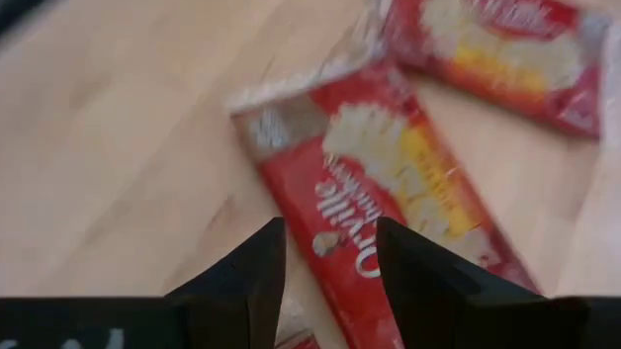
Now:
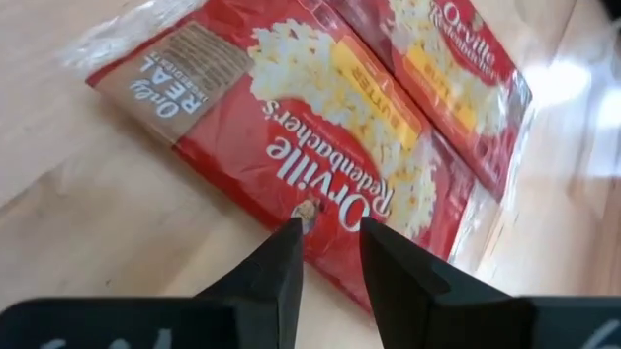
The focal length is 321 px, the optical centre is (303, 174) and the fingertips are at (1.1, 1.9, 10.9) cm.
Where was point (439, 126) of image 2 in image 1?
[504, 104]
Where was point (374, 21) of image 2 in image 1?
[415, 47]
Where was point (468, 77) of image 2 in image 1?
[522, 46]
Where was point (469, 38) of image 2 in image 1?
[509, 10]
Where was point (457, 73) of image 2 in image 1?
[509, 48]
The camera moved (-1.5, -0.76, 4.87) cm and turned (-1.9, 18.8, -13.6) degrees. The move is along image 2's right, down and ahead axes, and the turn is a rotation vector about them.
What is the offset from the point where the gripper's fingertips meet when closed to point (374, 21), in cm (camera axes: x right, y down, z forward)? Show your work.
In image 1: (415, 47)
Lens distortion: small
Corrected for the turn = (415, 47) rotated by (1.9, -18.8, 13.6) degrees = (333, 60)
Shift in x = 333 − 374 = -41 px
Pixels from centre = 333 − 303 = 30 px
Depth = (focal length × move right − pixels from centre × move ahead) / shift = (321 × (-1.5) − 30 × 4.87) / (-41) = (-481.5 − 146.1) / (-41) = -627.6 / (-41) = 15.3 cm
Right of the camera = (x − centre x) × depth / focal length = (374 − 303) × 15.3 / 321 = 3.4 cm
Down from the camera = (y − centre y) × depth / focal length = (21 − 174) × 15.3 / 321 = -7.3 cm
Offset = (right, down, depth) − fingertips = (3.4, -7.3, 15.3) − (1.1, 1.9, 10.9) = (2.3, -9.2, 4.4) cm
Between the fingers? no
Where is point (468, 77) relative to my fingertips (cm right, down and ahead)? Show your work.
In image 1: (522, 46)
Lens distortion: small
Corrected for the turn = (522, 46) rotated by (1.9, -18.8, 13.6) degrees = (414, 90)
Shift in x = 414 − 468 = -54 px
Pixels from centre = 414 − 303 = 111 px
Depth = (focal length × move right − pixels from centre × move ahead) / shift = (321 × (-1.5) − 111 × 4.87) / (-54) = (-481.5 − 540.57) / (-54) = -1022.07 / (-54) = 18.9 cm
Right of the camera = (x − centre x) × depth / focal length = (468 − 303) × 18.9 / 321 = 9.7 cm
Down from the camera = (y − centre y) × depth / focal length = (77 − 174) × 18.9 / 321 = -5.7 cm
Offset = (right, down, depth) − fingertips = (9.7, -5.7, 18.9) − (1.1, 1.9, 10.9) = (8.6, -7.6, 8.0) cm
Between the fingers? no
